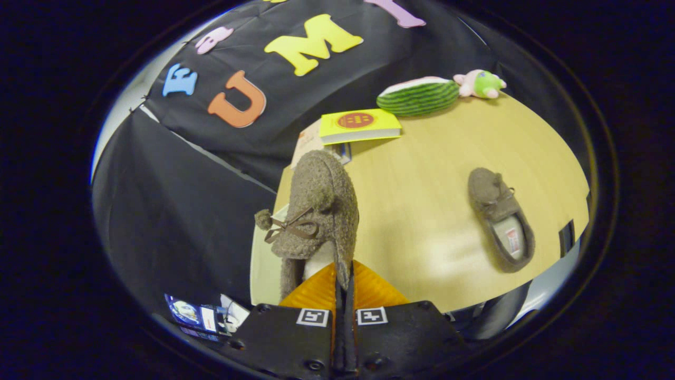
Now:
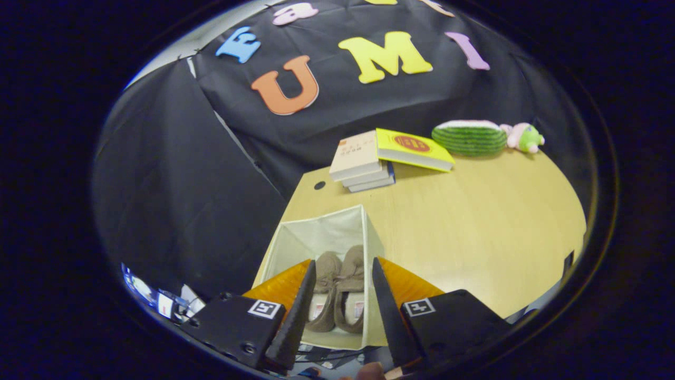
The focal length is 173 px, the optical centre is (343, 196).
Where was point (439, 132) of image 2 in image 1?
[380, 100]
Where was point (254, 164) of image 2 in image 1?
[240, 174]
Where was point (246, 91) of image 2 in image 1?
[206, 117]
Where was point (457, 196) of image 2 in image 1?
[406, 163]
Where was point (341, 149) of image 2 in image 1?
[300, 141]
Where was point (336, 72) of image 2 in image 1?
[273, 75]
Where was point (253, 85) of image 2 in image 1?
[209, 110]
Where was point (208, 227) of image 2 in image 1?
[222, 238]
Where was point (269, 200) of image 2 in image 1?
[266, 199]
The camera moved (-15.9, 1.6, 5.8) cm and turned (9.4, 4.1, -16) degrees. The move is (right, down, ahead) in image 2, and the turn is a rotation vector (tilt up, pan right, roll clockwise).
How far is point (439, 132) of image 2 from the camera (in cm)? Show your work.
In image 1: (380, 100)
Lens distortion: too large to triangulate
Estimated depth ~ 52.2 cm
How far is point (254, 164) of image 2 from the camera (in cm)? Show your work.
In image 1: (240, 174)
Lens distortion: too large to triangulate
Estimated depth ~ 95.3 cm
